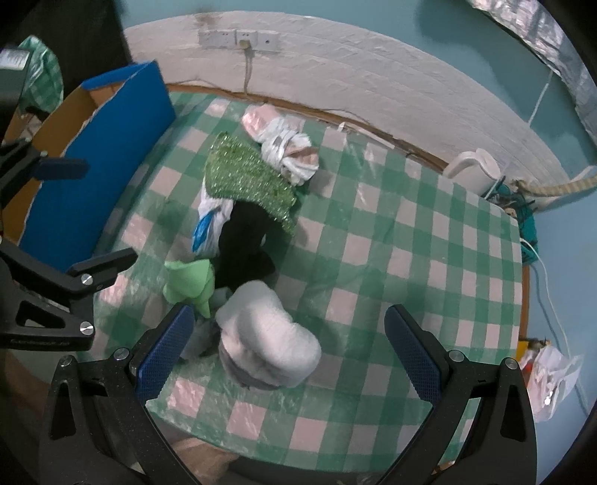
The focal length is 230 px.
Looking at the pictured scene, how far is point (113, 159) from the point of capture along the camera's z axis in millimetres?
208

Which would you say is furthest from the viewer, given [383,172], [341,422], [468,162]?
[468,162]

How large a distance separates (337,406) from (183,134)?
37.6 centimetres

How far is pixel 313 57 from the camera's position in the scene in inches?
23.22

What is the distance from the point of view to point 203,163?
26.4 cm

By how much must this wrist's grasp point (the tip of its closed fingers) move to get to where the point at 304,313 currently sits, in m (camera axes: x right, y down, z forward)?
(0.015, 0.036, 0.096)

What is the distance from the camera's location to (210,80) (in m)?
0.797

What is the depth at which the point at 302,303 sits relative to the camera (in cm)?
22.9

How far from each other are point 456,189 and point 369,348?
0.848 feet

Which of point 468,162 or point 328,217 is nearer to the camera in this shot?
point 328,217

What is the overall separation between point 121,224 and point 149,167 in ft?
0.279

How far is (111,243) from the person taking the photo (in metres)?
0.215

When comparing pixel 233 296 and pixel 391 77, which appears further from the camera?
pixel 391 77

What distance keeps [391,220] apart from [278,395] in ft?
0.775

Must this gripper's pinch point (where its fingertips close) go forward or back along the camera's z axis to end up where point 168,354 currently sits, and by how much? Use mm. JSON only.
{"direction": "back", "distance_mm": 53}

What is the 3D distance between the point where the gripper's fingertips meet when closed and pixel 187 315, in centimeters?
5.8

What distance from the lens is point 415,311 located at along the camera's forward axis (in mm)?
232

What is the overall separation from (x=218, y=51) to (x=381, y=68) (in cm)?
61.5

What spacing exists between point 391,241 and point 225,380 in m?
0.238

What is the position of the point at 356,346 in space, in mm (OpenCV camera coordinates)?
(71, 110, 216)

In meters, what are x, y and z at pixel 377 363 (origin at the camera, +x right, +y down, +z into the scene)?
(0.095, 0.130, 0.209)

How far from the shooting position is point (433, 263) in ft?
0.830

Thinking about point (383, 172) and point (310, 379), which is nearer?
point (310, 379)

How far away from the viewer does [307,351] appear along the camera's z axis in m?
0.151

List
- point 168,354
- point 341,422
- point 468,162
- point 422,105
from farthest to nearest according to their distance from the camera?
point 422,105
point 468,162
point 341,422
point 168,354

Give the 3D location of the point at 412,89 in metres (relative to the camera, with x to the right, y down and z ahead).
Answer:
(0.407, -0.497, 0.552)

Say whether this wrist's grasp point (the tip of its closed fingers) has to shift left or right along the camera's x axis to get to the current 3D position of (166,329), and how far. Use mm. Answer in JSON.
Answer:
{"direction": "left", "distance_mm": 51}
